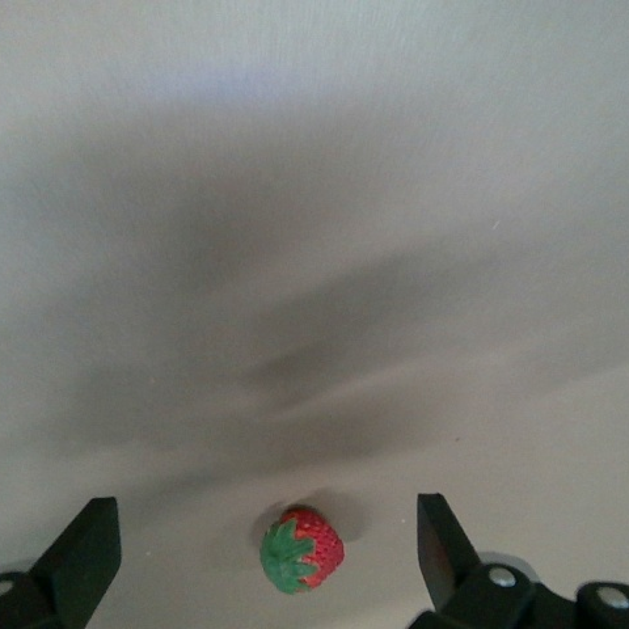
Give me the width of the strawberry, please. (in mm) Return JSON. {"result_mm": 34}
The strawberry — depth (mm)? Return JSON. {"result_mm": 211}
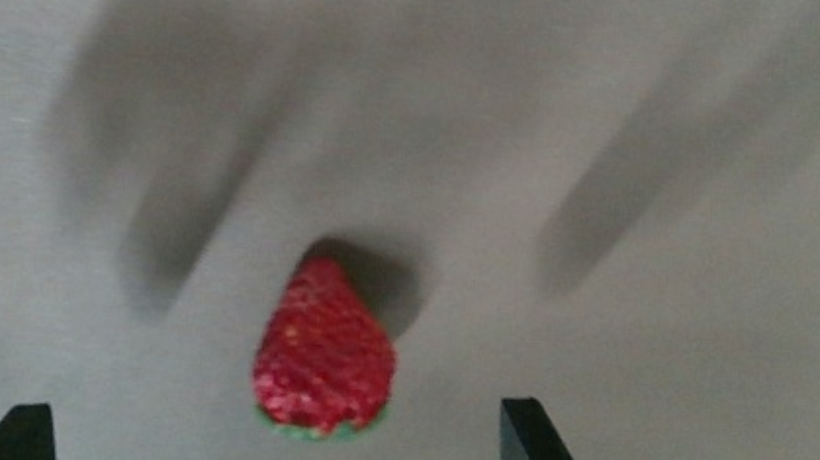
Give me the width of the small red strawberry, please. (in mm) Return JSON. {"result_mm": 28}
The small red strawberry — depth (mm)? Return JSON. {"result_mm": 147}
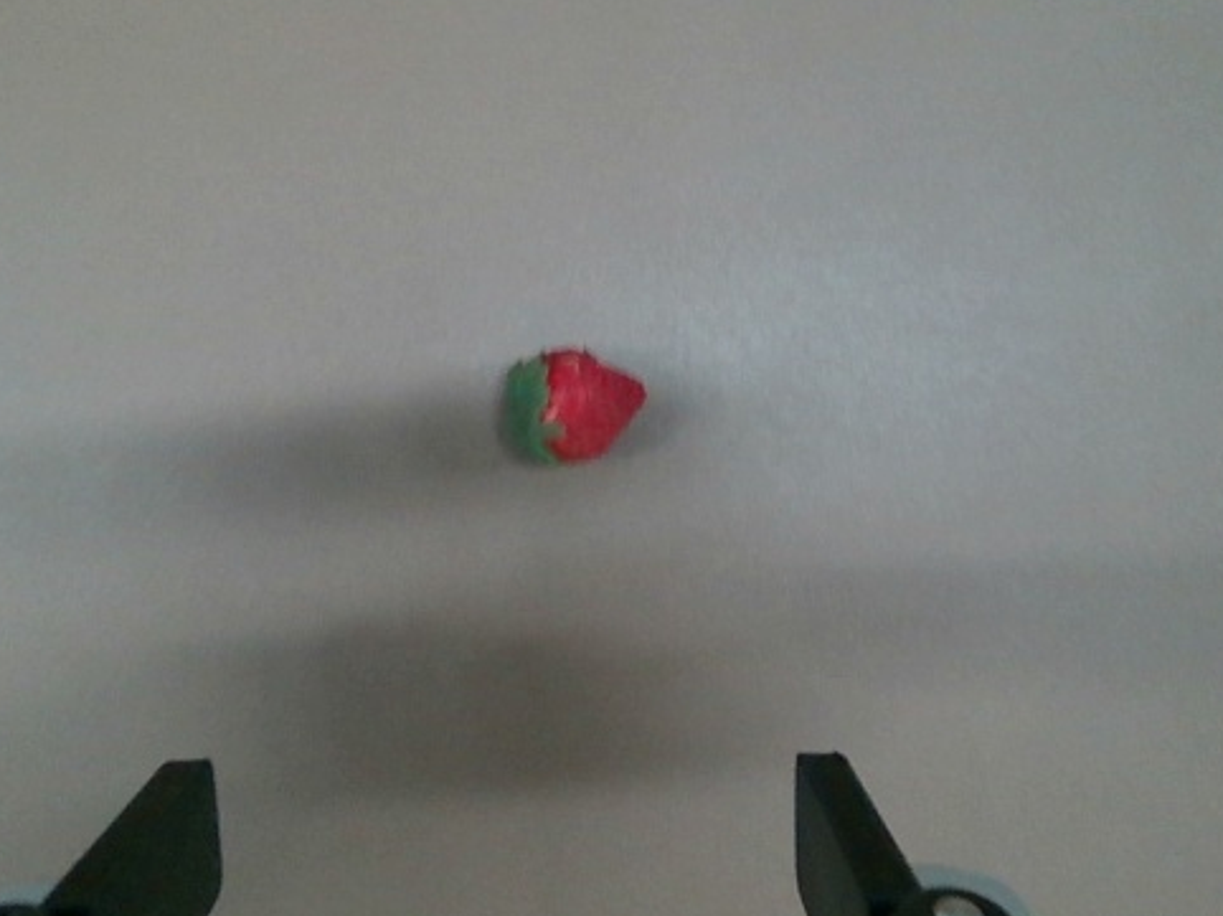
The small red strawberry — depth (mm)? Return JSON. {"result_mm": 265}
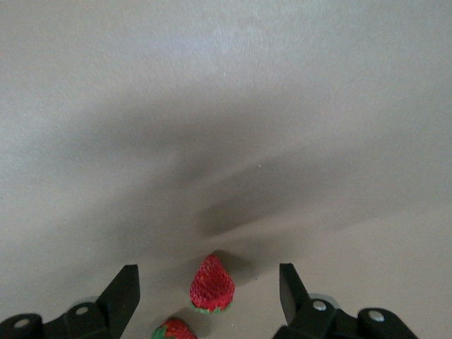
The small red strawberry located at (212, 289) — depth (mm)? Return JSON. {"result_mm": 184}
